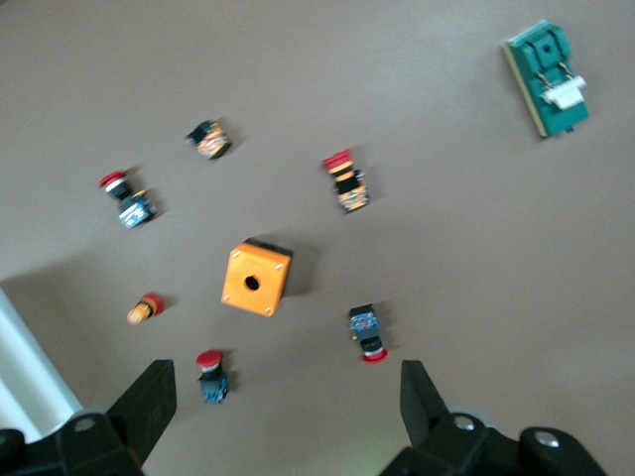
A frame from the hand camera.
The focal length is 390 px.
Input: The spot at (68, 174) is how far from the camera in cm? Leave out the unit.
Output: 56.9
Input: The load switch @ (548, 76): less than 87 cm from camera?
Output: Yes.
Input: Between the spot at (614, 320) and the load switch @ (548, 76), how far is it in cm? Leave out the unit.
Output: 33.1
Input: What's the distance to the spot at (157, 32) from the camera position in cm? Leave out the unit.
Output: 49.8
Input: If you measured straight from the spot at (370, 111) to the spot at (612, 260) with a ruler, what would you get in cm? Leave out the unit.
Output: 36.3
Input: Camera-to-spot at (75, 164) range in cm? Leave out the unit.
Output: 56.3
